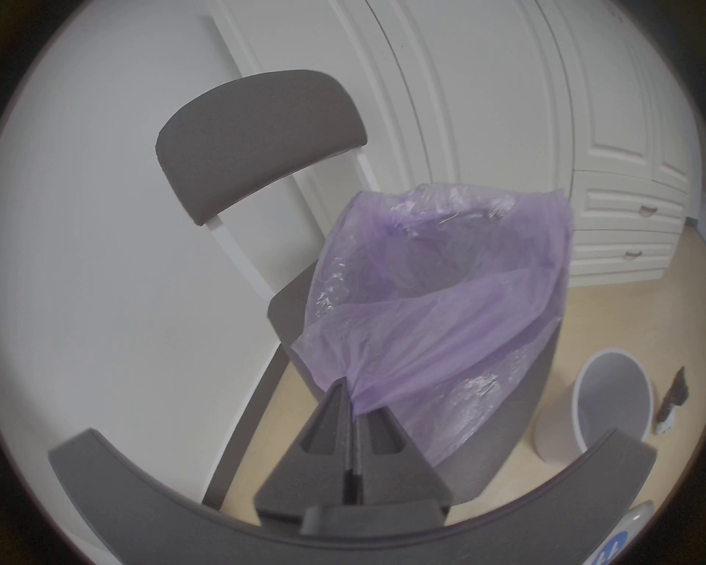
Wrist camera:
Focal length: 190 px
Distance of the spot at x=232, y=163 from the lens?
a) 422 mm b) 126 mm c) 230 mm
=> c)
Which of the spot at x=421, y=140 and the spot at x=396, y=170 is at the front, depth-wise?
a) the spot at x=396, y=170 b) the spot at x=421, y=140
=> b)
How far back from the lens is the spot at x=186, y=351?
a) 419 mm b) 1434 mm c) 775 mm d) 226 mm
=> a)
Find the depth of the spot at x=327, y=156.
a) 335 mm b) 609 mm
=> a)
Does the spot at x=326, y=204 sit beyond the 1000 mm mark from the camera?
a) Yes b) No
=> b)
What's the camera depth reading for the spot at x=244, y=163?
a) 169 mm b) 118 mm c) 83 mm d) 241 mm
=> d)
